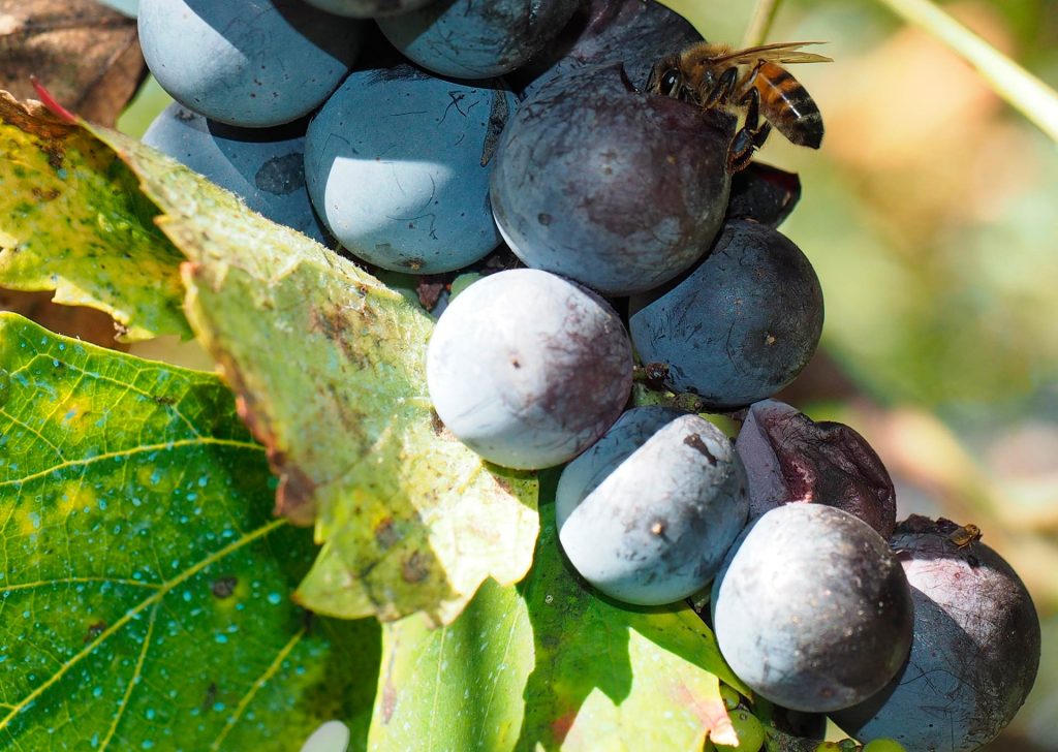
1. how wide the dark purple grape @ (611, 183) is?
1.7cm.
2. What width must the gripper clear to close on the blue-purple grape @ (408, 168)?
1.6cm.
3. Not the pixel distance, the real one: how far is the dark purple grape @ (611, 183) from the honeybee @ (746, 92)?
1.7cm.
